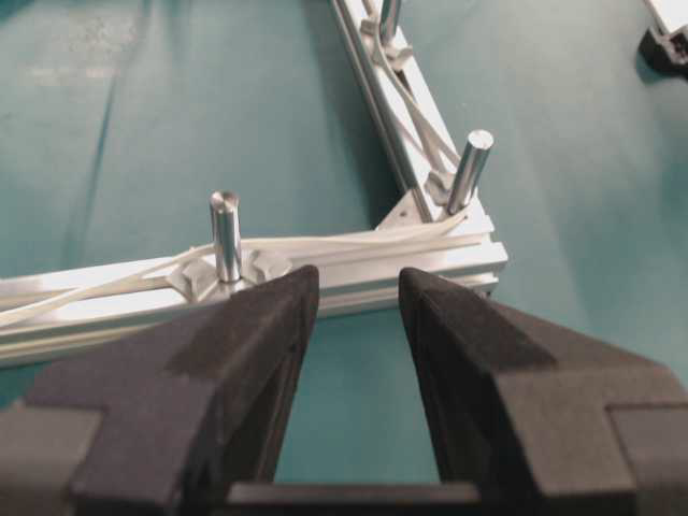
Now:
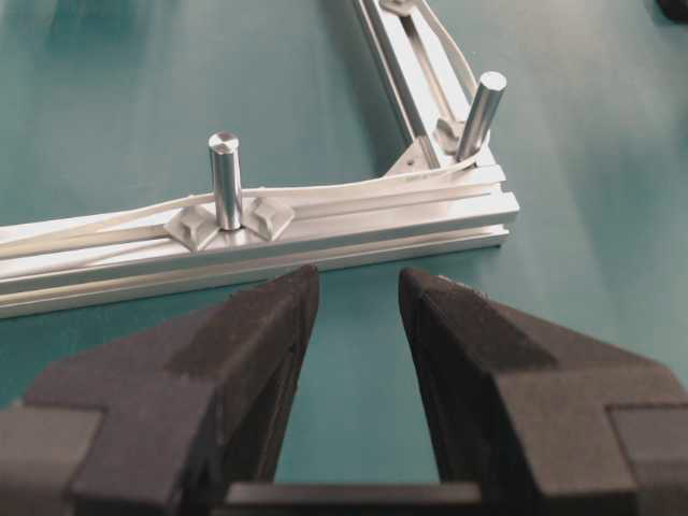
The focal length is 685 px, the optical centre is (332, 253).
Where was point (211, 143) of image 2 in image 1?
[211, 201]
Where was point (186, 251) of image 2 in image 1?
[186, 301]
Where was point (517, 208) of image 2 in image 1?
[506, 258]
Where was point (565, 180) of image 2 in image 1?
[554, 229]
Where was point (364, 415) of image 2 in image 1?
[359, 464]
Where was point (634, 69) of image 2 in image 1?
[619, 120]
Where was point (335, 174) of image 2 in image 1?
[331, 224]
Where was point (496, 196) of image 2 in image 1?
[485, 246]
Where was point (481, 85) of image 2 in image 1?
[468, 143]
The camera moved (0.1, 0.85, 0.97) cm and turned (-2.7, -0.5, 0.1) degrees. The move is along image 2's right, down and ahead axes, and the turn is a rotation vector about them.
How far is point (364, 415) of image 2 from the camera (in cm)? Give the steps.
Same point in image 1: (359, 464)
Lens distortion: small
With the camera's turn undone = (359, 464) rotated by (2.7, 0.5, -0.1) degrees = (365, 429)
Shift in y = 429 - 415 = 14 px
Pixels from centre = 429 - 253 = 176 px
Depth = (focal length * move down - pixels from centre * move ahead) / shift = (685 * 0.85 - 176 * 0.97) / 14 = (582.25 - 170.72) / 14 = 411.53 / 14 = 29.4 cm
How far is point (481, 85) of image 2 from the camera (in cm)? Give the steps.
Same point in image 1: (468, 143)
Lens distortion: small
With the camera's turn undone = (468, 143) rotated by (2.7, 0.5, -0.1) degrees = (475, 109)
Shift in y = 109 - 85 = 24 px
Pixels from centre = 109 - 253 = -144 px
Depth = (focal length * move down - pixels from centre * move ahead) / shift = (685 * 0.85 - (-144) * 0.97) / 24 = (582.25 - (-139.68)) / 24 = 721.93 / 24 = 30.1 cm
